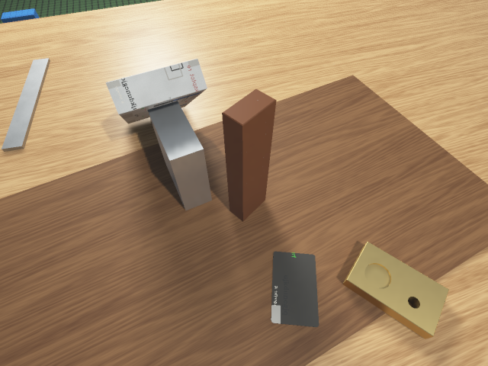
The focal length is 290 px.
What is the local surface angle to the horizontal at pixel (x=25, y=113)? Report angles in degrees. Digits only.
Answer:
0
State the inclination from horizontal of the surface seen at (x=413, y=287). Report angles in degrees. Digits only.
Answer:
0
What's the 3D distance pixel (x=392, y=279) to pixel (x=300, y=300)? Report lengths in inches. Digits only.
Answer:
4.4
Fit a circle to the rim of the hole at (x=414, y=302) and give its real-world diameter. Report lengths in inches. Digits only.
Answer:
0.5
